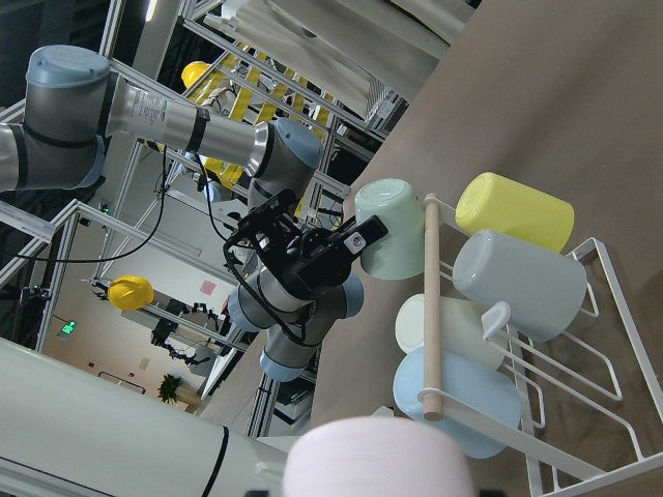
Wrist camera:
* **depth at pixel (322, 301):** 28.4 in.
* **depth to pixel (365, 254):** 21.4 in.
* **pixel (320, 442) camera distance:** 6.3 in.
